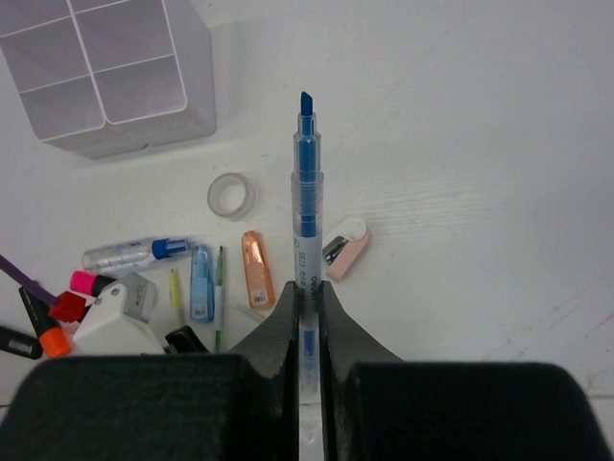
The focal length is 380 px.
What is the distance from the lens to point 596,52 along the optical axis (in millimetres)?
370

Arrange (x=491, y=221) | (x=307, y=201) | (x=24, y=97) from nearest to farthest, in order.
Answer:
(x=307, y=201), (x=491, y=221), (x=24, y=97)

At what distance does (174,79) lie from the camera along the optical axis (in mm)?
399

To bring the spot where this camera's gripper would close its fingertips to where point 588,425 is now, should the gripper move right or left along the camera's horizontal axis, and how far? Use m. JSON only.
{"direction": "right", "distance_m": 0.024}

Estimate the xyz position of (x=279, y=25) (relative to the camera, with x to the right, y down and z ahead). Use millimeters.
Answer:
(-42, -251, 446)

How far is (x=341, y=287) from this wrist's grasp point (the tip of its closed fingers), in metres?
0.25

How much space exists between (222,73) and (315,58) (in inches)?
4.54

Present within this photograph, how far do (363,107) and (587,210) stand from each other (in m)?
0.24

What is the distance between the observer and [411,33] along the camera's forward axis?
0.41 metres

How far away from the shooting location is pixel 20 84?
403 mm

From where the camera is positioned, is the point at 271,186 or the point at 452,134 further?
the point at 271,186

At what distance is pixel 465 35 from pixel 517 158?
0.15 meters

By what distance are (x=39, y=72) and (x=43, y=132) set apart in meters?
0.07

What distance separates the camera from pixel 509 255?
0.36 metres

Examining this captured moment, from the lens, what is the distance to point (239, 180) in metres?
0.43

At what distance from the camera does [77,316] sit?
291 millimetres

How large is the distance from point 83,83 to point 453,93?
0.39 meters

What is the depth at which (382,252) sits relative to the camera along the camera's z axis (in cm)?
39.1

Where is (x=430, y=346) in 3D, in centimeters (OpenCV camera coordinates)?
(11.4, 10.8, 37.1)

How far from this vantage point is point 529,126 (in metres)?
0.38

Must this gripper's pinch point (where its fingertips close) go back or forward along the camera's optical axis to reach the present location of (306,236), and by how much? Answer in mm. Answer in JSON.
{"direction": "back", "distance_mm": 26}

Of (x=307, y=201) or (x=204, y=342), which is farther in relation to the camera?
(x=204, y=342)

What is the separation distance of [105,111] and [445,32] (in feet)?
1.22

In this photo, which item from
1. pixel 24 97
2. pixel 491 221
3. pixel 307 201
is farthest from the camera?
pixel 24 97

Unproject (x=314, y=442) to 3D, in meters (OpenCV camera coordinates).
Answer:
(0.000, 0.208, 0.379)

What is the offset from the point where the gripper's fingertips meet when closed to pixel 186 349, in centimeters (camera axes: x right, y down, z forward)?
(-10.1, 7.3, 15.2)
